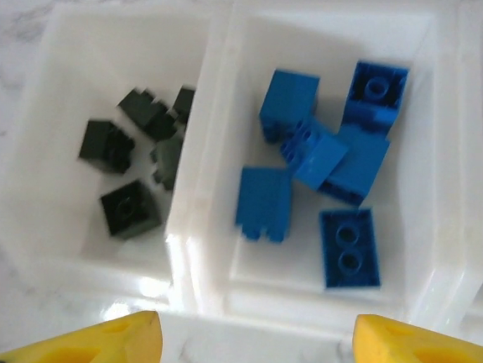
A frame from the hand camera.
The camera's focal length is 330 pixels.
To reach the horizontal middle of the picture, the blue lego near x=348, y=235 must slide left.
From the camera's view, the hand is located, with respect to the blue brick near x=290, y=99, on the left.
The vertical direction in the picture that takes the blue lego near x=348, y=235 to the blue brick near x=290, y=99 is up.
